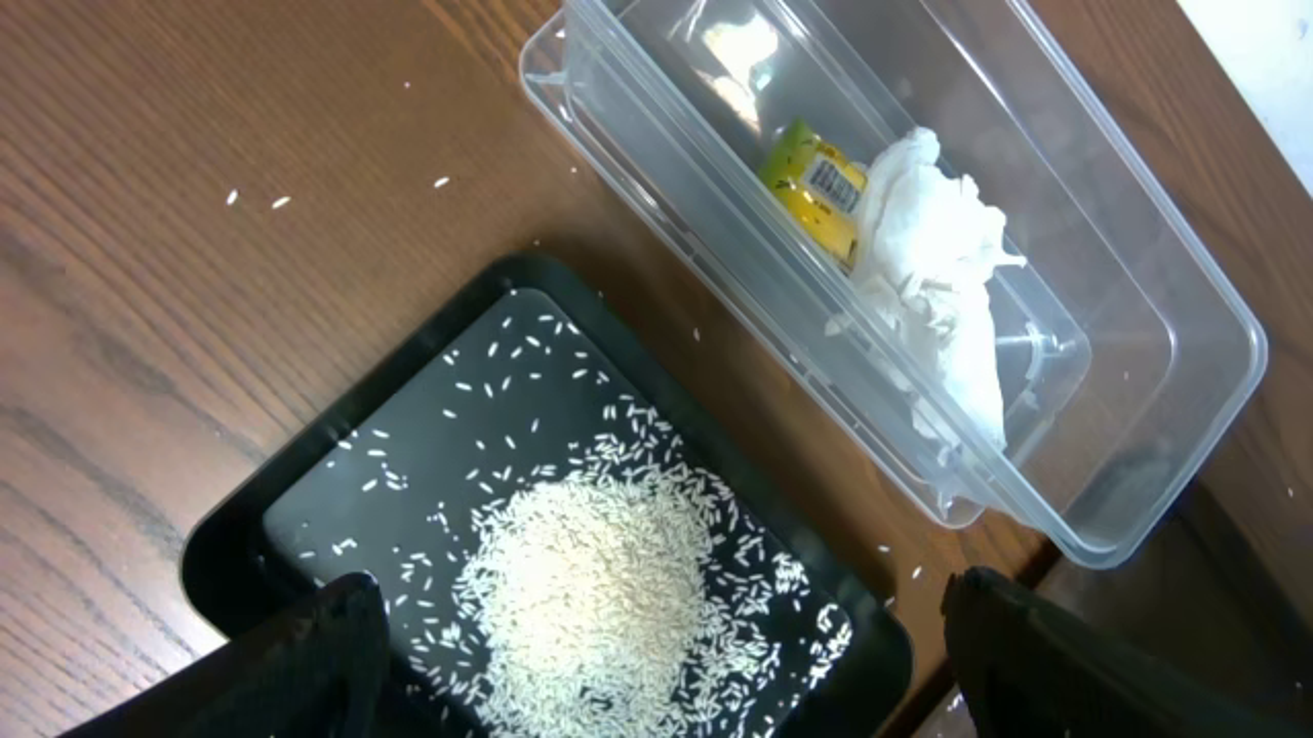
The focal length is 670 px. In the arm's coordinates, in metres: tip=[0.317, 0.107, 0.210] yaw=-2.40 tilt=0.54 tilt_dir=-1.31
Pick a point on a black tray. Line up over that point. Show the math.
Black tray: at (249, 575)
Where the gripper would land: (527, 450)
Error right in the picture: about -0.113 m
Error up in the picture: about -0.050 m
Picture right, in the arm's axes = (cos(yaw), sin(yaw)) = (cos(-2.40), sin(-2.40)) = (-0.737, -0.675)
Picture up, in the arm's axes = (-sin(yaw), cos(yaw)) = (0.675, -0.737)
Move = error right * picture right + error up * picture up = -0.113 * (-0.737, -0.675) + (-0.050) * (0.675, -0.737) = (0.050, 0.113) m
New position = tip + move = (0.317, 0.107) + (0.050, 0.113) = (0.367, 0.220) m
Distance to move = sqrt(0.050^2 + 0.113^2) = 0.124 m
Already lined up (within 0.02 m)? 0.124 >= 0.02, so no
